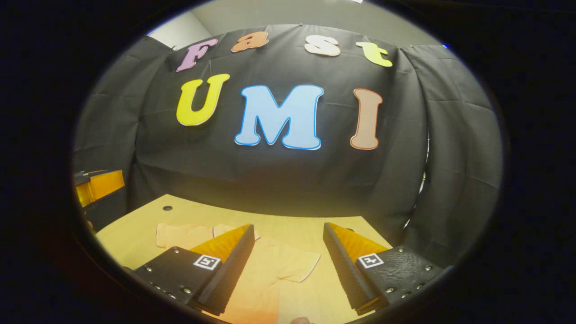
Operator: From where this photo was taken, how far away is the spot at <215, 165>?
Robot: 57.6cm.
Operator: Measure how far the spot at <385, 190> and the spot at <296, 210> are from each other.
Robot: 45.4cm.
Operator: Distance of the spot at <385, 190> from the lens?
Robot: 58.3cm.
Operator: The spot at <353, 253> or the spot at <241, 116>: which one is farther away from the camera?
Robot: The spot at <241, 116>.
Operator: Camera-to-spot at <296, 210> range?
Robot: 63.2cm.
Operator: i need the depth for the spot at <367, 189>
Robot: 61.6cm.
